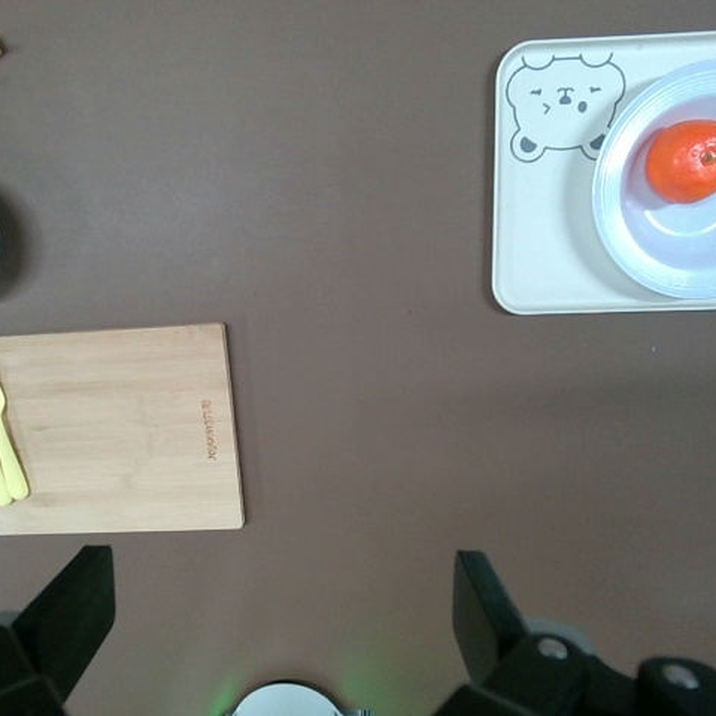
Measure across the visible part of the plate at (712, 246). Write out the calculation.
Real size ≈ 22.7 cm
Edge pixels: (692, 64), (692, 297)
Apparent size = 297 - 64 = 233 px
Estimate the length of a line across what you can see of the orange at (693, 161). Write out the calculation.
Real size ≈ 7.5 cm
Edge pixels: (693, 120), (693, 202)
Apparent size = 202 - 120 = 82 px
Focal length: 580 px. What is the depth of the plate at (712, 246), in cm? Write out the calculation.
Depth = focal length * real size / apparent size = 580 * 22.7 / 233 = 56.5 cm
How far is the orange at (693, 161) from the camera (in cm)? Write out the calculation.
Depth = focal length * real size / apparent size = 580 * 7.5 / 82 = 53.0 cm
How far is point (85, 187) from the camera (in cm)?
61.4
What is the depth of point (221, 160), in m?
0.601
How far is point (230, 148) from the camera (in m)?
0.599
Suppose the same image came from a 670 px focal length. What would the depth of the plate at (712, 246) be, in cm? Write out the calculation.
Depth = focal length * real size / apparent size = 670 * 22.7 / 233 = 65.3 cm
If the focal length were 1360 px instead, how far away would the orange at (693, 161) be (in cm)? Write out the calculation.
Depth = focal length * real size / apparent size = 1360 * 7.5 / 82 = 124.4 cm
